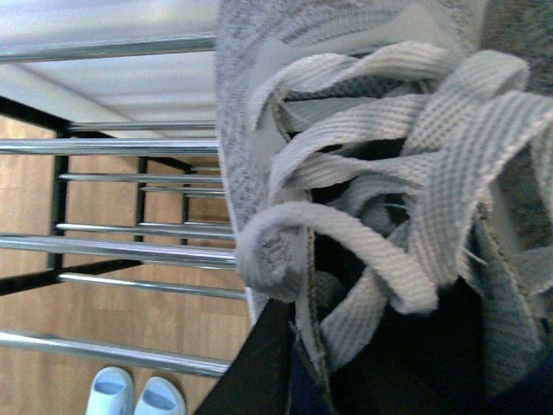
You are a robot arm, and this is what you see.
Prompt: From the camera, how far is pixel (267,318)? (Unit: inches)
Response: Pixel (267,318) sits about 3 inches away.

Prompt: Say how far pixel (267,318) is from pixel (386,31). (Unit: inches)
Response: My estimate is 3 inches.

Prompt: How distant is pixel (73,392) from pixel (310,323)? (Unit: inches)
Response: Looks like 38 inches.

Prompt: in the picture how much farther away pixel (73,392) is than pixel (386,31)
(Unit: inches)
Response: Pixel (73,392) is farther by 29 inches.

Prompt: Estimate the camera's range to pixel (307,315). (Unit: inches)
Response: It's about 3 inches away.

